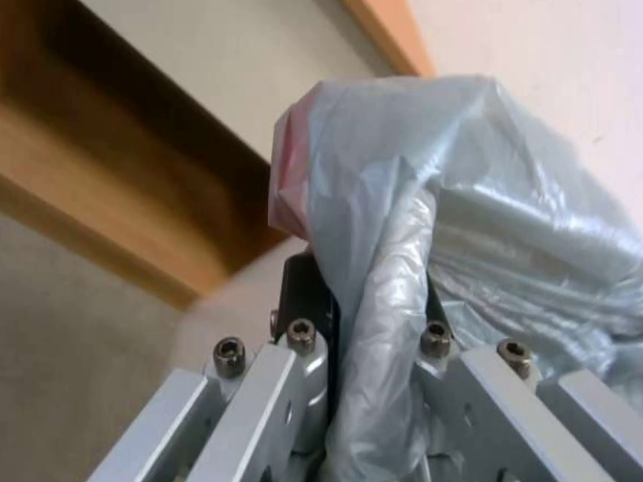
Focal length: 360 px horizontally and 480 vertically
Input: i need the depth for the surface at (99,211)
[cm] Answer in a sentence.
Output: I'd estimate 46.3cm.
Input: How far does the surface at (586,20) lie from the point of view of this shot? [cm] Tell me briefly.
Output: Around 69.0cm.
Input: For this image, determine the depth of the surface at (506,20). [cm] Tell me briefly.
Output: Maybe 68.3cm.
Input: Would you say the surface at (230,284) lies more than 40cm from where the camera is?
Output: Yep.
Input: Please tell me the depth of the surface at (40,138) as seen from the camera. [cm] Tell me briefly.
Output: Looks like 44.7cm.
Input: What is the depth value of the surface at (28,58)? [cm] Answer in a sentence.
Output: I'd estimate 46.7cm.
